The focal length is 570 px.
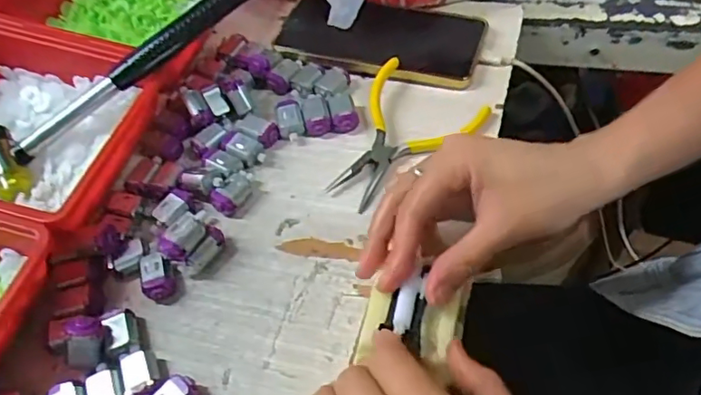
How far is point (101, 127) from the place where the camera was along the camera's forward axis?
411 mm

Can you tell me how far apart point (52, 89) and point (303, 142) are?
0.638 feet

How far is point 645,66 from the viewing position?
501mm

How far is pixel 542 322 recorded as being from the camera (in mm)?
398

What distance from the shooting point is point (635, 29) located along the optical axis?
0.483 m

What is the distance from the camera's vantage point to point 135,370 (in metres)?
0.315

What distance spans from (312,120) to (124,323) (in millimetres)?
186

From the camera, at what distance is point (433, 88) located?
437mm

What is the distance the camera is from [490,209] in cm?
29.5

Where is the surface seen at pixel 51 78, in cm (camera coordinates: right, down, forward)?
(-22.4, -8.9, 42.9)

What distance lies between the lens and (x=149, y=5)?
51.0cm

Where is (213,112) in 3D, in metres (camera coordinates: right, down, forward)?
(-0.104, -0.064, 0.435)

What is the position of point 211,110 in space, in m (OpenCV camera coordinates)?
(-0.104, -0.065, 0.430)

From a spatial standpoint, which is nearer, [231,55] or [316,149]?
[316,149]

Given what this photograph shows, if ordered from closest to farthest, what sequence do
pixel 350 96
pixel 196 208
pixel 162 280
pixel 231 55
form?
pixel 162 280, pixel 196 208, pixel 350 96, pixel 231 55

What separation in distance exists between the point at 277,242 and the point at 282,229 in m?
0.011

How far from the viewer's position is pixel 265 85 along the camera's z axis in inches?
18.02

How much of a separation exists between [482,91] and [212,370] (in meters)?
0.271

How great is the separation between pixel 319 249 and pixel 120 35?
0.904 feet

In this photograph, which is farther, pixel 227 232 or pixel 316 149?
pixel 316 149

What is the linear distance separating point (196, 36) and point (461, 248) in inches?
9.73

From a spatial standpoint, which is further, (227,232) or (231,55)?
(231,55)

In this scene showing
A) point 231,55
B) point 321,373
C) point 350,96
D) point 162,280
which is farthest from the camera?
point 231,55
